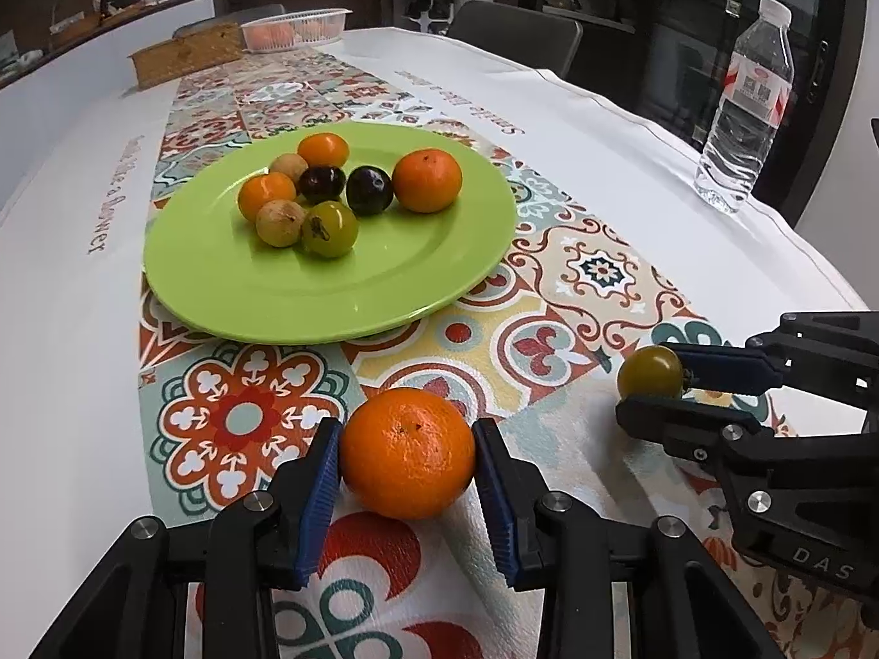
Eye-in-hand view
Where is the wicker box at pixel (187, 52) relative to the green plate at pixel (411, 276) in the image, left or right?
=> left
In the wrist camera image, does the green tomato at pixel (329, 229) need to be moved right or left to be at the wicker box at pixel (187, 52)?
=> left
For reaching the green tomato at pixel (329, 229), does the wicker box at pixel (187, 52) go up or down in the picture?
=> down
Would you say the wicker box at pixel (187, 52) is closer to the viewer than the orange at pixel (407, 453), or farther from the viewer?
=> farther
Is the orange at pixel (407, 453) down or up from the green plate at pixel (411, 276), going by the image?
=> down
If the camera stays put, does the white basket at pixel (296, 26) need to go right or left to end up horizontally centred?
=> right
